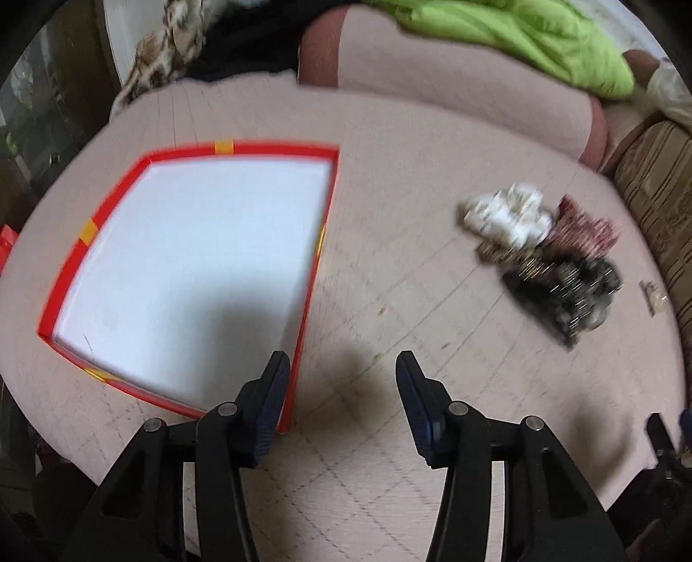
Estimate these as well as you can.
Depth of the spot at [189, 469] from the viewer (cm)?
Around 12.8 cm
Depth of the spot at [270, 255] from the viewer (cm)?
Around 21.9 cm
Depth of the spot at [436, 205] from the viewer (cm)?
Around 27.0 cm
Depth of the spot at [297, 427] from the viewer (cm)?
Around 15.0 cm
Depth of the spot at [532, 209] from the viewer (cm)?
Around 22.7 cm
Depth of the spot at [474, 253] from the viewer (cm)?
Around 23.6 cm
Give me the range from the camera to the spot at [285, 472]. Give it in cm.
Around 13.4 cm
